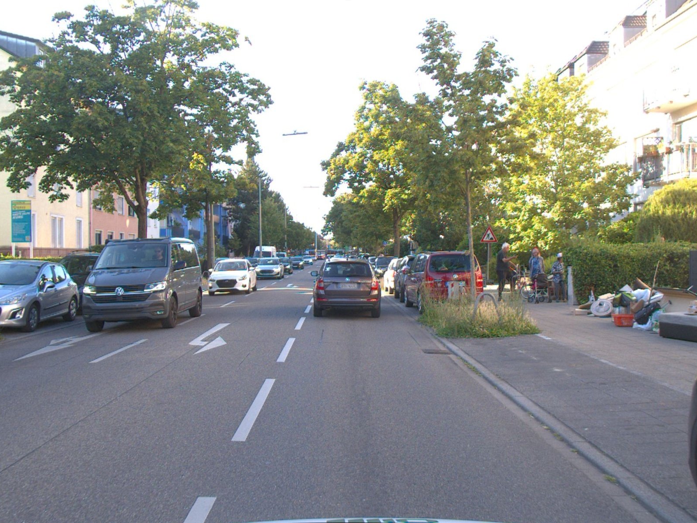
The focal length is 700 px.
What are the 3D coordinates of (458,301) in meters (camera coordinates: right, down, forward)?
(2.26, 0.79, 14.42)

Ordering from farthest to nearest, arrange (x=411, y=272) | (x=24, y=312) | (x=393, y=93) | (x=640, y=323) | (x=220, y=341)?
(x=411, y=272) → (x=393, y=93) → (x=24, y=312) → (x=640, y=323) → (x=220, y=341)

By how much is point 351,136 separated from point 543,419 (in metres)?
28.0

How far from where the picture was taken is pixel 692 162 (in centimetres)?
2655

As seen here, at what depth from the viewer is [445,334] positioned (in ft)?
46.1

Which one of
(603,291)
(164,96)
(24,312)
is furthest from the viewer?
(164,96)

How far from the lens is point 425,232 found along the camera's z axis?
190 feet

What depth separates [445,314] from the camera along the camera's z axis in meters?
14.3

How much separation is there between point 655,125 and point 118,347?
27340 mm

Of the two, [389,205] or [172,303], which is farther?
[389,205]

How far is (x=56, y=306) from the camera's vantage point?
17.1 m

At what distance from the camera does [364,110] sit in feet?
119

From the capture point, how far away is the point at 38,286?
16.0m

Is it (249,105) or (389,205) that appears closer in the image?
(249,105)

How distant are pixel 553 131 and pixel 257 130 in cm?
1273

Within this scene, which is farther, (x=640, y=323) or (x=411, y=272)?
(x=411, y=272)

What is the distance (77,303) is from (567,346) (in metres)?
12.8

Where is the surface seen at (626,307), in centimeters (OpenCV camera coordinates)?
(593, 94, 1504)

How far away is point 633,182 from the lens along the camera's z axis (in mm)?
34067

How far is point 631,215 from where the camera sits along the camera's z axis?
96.0 feet

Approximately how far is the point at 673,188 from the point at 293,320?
15.9 meters

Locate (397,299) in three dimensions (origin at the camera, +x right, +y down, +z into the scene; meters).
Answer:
(1.75, 1.31, 25.40)

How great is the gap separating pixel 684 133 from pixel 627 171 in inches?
116
